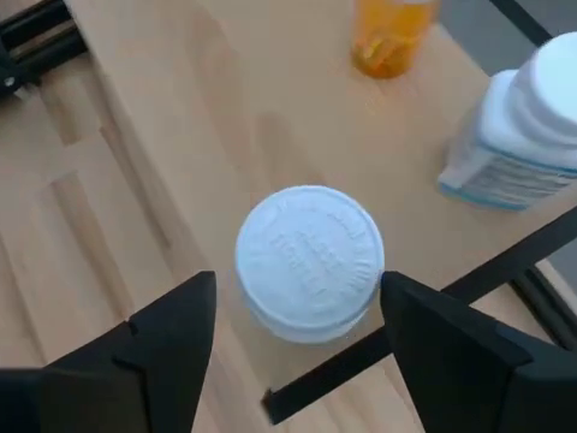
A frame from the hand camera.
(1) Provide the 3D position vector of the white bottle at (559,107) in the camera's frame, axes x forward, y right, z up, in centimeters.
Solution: (13.4, 10.1, 3.8)
